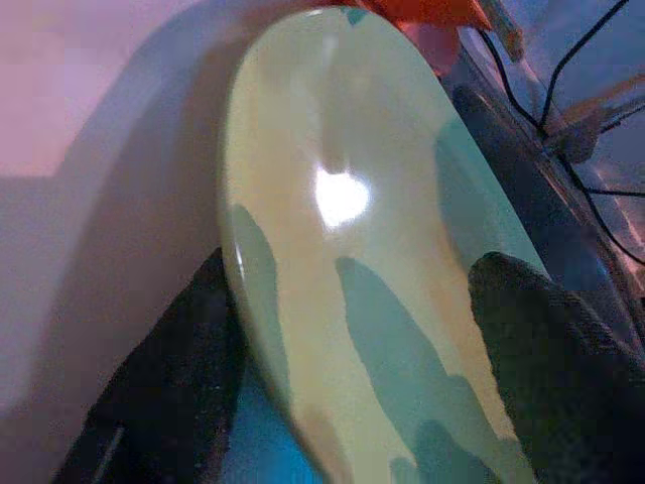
So how far away from us is the spot at pixel (415, 275) in this picture? Roughly is fine. Answer: Approximately 0.17m.
How far into the scene is the spot at pixel (638, 273), counting from the camera? Roughly is fine. Answer: Approximately 0.67m.
Say the depth of the spot at pixel (78, 129). Roughly is fine. Answer: Approximately 0.09m.
Need the farther of the spot at pixel (384, 457) and the spot at pixel (513, 85) from the camera. Answer: The spot at pixel (513, 85).
Distance of the spot at pixel (197, 399) from the lens? Roughly is fine. Answer: Approximately 0.06m.
If you stretched a string from the spot at pixel (520, 382) straight to the spot at pixel (384, 457), how long would it be? Roughly is fine. Answer: Approximately 0.05m.
